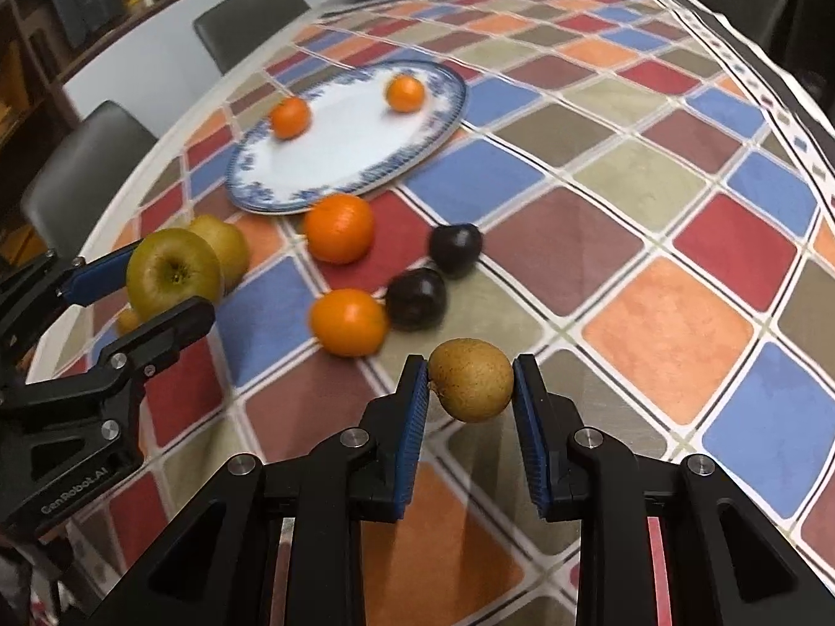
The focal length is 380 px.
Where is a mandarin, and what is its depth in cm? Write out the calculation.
Position in the image: (348, 322)
Opposite edges: (348, 288), (348, 356)
Apparent size = 356 - 288 = 68 px
Physical size ≈ 3.0 cm
Depth = focal length · physical size / apparent size = 380 · 3.0 / 68 = 16.8 cm
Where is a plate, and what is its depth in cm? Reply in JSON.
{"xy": [355, 145], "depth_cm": 27.9}
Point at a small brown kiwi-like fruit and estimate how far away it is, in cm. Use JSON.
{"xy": [472, 378], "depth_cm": 10.6}
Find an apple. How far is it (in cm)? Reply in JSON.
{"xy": [224, 238], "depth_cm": 19.3}
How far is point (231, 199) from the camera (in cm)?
27.4
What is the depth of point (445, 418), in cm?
15.1
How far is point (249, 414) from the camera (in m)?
0.16
